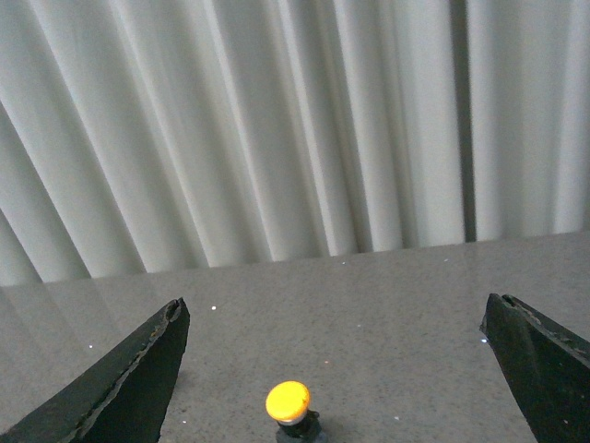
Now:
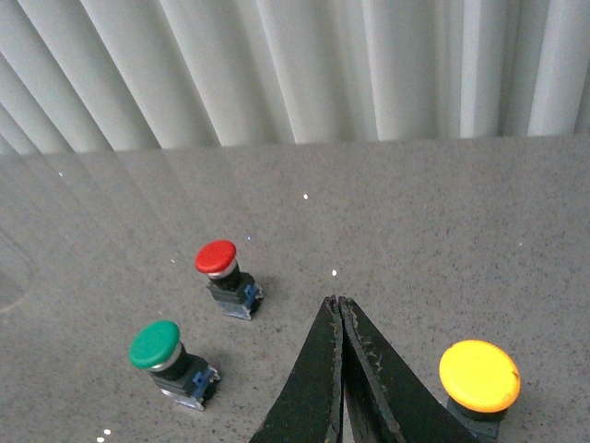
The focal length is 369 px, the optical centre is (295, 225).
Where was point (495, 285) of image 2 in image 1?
[339, 355]
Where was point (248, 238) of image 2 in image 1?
hidden
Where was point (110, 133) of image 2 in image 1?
[44, 267]
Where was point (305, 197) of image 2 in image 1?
[213, 308]
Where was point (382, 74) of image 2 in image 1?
[268, 214]
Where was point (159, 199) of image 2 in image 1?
[88, 321]
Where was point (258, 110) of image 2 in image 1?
[179, 242]
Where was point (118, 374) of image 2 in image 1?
out of view
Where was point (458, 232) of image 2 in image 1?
[320, 322]
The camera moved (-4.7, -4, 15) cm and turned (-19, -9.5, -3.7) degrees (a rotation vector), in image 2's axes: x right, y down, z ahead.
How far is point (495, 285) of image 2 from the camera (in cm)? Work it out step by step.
Same point in image 1: (339, 355)
Lens distortion: small
Corrected for the turn = (339, 355) rotated by (19, 9.5, 3.7) degrees = (394, 234)
Shift in x = 394 − 495 = -101 px
Pixels from centre = 394 − 295 = 99 px
Depth = (focal length × move right − pixels from centre × move ahead) ÷ shift = (369 × (-4.7) − 99 × 15) ÷ (-101) = (-1734.3 − 1485) ÷ (-101) = -3219.3 ÷ (-101) = 31.9 cm
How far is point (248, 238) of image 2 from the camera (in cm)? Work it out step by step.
Same point in image 1: hidden, so can't triangulate
Estimated depth ≈ 44.6 cm
